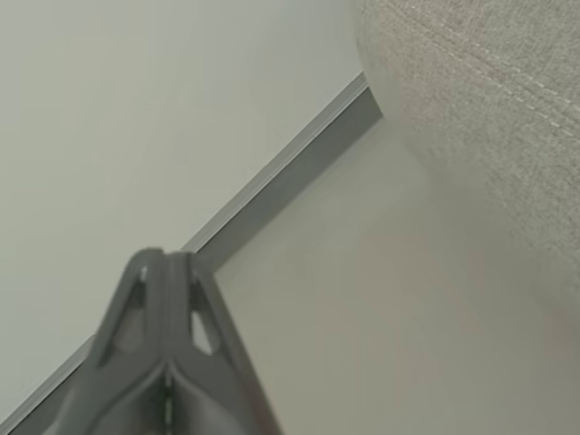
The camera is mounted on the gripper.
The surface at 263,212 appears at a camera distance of 83 centimeters.
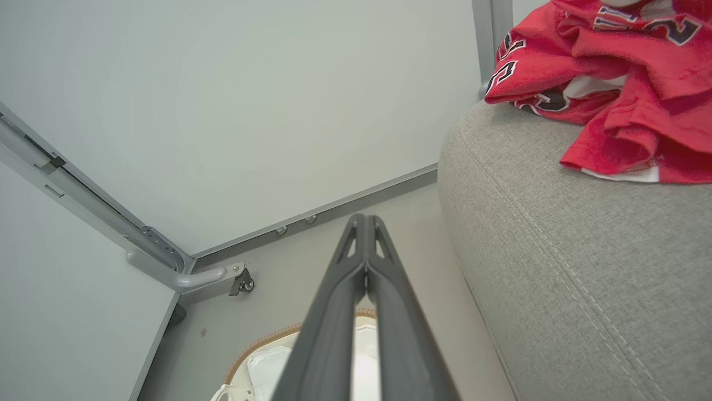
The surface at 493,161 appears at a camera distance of 28 centimeters.
